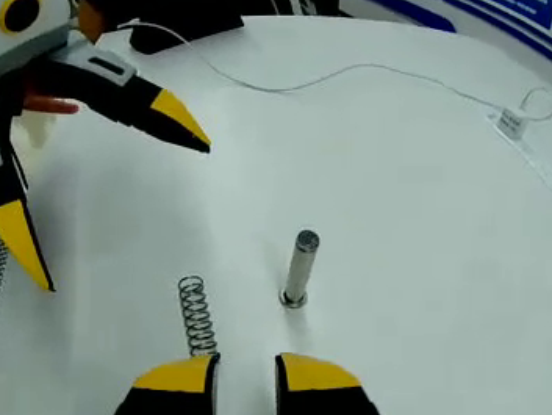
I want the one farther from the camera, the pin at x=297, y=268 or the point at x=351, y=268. point at x=351, y=268
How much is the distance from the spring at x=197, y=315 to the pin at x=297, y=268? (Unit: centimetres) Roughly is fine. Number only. 6
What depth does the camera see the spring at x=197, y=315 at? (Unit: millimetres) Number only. 175
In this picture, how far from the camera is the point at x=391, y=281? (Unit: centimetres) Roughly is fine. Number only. 21
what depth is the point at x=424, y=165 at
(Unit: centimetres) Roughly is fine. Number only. 30
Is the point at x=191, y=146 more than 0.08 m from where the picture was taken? Yes.
